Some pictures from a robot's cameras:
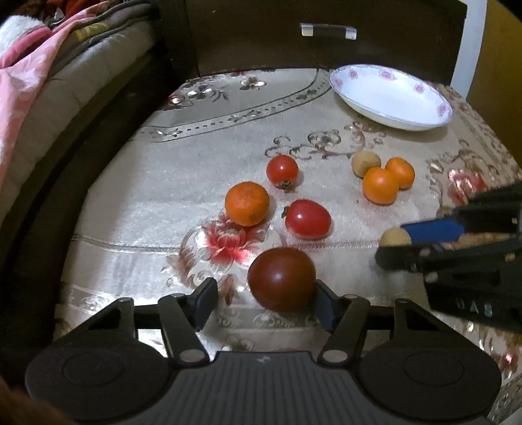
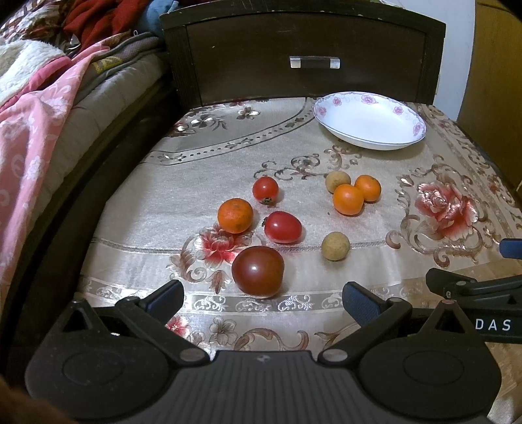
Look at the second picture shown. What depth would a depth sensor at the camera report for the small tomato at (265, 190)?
Around 0.25 m
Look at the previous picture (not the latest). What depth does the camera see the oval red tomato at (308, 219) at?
Around 0.17 m
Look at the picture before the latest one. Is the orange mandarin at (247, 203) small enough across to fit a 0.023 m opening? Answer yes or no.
No
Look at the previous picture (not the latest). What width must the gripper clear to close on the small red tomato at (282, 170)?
Around 0.03 m
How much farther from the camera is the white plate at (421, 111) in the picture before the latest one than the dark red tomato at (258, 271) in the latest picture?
0.09 m
